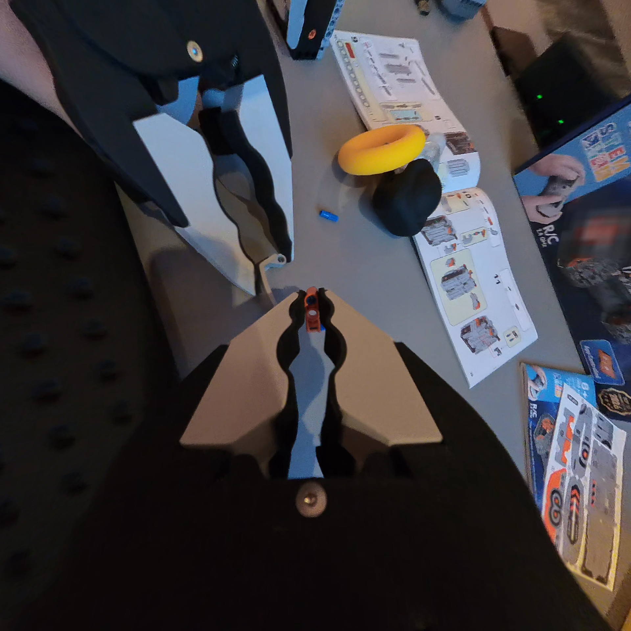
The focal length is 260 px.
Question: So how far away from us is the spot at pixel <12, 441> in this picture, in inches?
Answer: I'd say 4.4 inches.

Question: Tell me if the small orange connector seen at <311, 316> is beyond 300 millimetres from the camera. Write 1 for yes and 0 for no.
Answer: 0

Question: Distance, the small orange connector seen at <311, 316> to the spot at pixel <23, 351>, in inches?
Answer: Close to 5.2 inches.

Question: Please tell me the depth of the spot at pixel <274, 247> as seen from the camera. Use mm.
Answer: The depth is 197 millimetres.

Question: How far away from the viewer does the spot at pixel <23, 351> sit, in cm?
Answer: About 11.9 centimetres from the camera.

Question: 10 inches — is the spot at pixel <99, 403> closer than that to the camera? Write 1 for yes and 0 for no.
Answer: 1

